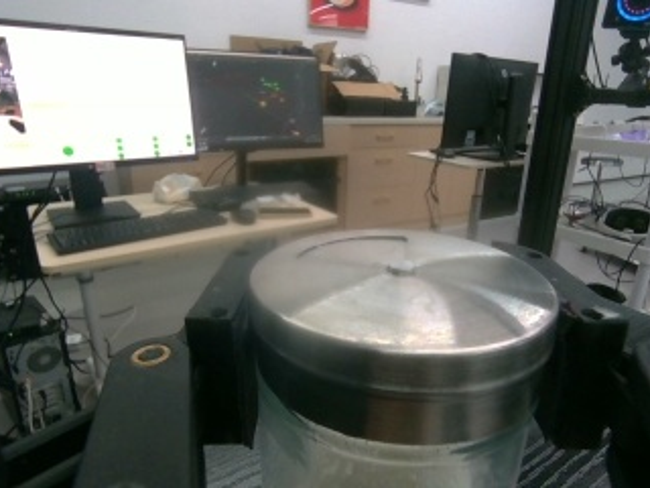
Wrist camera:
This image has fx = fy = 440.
What depth would a depth sensor at the camera report for pixel (175, 200) (centimetres)? A rough figure will do.
143 centimeters
How much is the distance from the brushed metal lid at (405, 295) to pixel (332, 159) (centimetres)? A rough figure will do.
270 centimeters
For this image, determine the depth of the desk at (191, 238). (Unit: centimetres) A rough figure will do.
114 centimeters
